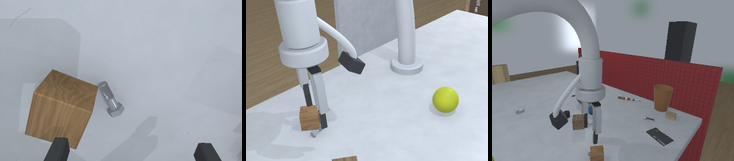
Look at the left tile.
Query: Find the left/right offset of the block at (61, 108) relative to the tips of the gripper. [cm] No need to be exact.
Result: left: 4 centimetres
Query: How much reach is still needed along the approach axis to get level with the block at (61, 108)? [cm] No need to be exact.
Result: around 2 centimetres
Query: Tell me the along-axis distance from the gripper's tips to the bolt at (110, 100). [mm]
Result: around 46 millimetres
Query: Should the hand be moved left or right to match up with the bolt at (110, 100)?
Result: left
